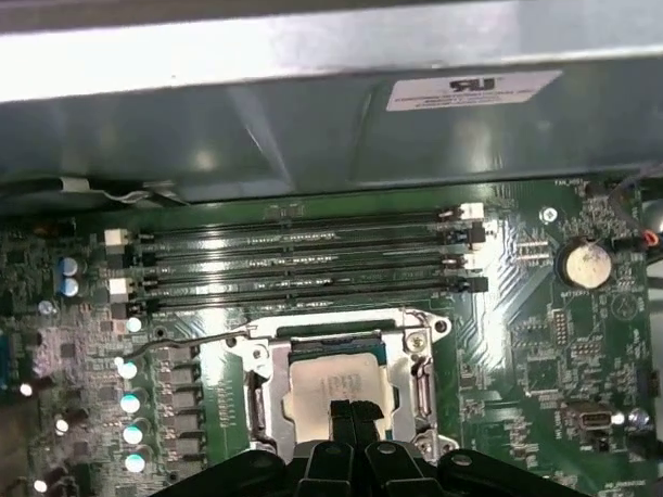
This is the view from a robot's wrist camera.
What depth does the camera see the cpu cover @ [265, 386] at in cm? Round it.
19
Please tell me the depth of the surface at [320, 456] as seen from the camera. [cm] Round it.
11
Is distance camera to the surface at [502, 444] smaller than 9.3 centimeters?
no
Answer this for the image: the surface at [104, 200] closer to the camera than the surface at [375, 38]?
no
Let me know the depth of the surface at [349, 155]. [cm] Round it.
13
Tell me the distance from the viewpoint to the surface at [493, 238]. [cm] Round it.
19
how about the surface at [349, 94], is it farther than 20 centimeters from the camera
no
